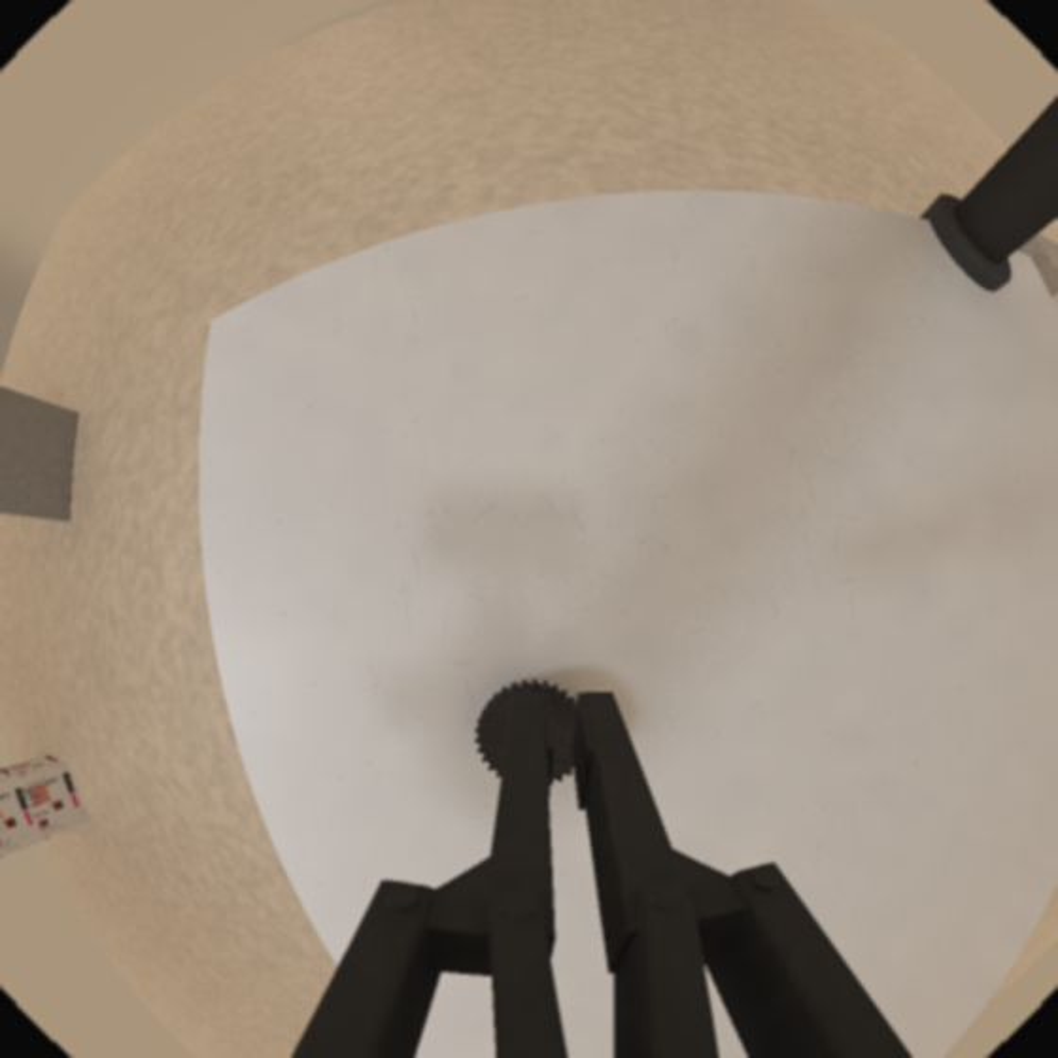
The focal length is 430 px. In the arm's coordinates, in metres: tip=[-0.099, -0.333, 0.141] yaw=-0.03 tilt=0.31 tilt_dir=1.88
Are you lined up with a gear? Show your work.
Gear: at (497, 726)
Spot straight below the gripper: (565, 657)
Gap right in the picture ≈ -0.026 m
Gap up in the picture ≈ -0.028 m
Picture right, in the arm's axes = (cos(yaw), sin(yaw)) = (cos(-0.03), sin(-0.03)) = (1.000, -0.030)
Picture up, in the arm's axes = (-sin(yaw), cos(yaw)) = (0.030, 1.000)
Move = gap right × picture right + gap up × picture up = -0.026 × (1.000, -0.030) + (-0.028) × (0.030, 1.000) = (-0.027, -0.027) m
New position = tip + move = (-0.099, -0.333) + (-0.027, -0.027) = (-0.126, -0.360) m
Distance to move = √((-0.027)² + (-0.027)²) = 0.038 m
Lined up (within 0.02 m)? 0.038 ≥ 0.02, so no
